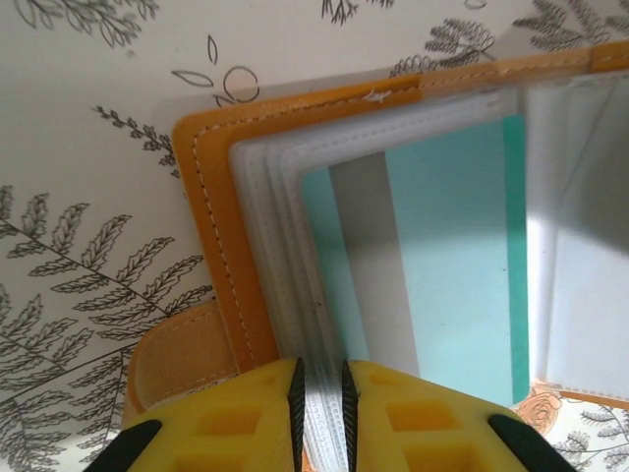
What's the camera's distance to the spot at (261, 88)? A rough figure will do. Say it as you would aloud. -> Eight centimetres.
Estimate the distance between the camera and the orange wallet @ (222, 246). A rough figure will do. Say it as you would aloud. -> Eight centimetres.
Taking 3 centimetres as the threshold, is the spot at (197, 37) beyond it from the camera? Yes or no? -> Yes.
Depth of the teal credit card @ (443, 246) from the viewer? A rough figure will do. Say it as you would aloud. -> Nine centimetres.
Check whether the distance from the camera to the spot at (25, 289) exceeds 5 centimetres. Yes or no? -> Yes.
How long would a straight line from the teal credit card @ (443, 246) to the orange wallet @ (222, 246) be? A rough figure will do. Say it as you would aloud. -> Five centimetres.
